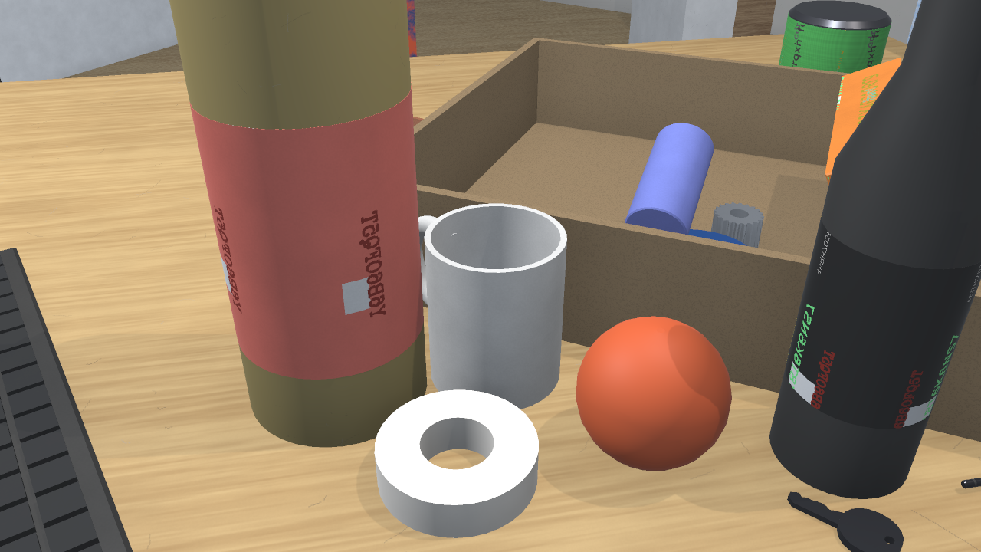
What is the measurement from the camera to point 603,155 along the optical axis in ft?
2.148

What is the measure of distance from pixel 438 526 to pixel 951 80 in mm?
247

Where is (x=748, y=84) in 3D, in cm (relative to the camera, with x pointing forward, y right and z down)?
(62.9, 19.9, -14.7)

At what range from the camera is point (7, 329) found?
0.427 meters

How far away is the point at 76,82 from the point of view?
819 millimetres

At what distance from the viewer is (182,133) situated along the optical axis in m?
0.704

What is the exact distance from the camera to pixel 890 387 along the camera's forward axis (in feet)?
1.040

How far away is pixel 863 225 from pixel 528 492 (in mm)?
168

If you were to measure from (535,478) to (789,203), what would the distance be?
33.3 centimetres

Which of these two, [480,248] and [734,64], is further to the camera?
[734,64]

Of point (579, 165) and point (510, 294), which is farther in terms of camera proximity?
point (579, 165)

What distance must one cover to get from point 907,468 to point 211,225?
441 mm

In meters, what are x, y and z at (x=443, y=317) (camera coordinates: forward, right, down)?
(0.380, -0.022, 0.019)

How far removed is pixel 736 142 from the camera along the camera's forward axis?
655 millimetres

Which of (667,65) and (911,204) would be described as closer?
(911,204)

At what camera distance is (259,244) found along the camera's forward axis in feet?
1.059

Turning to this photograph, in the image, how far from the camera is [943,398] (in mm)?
376
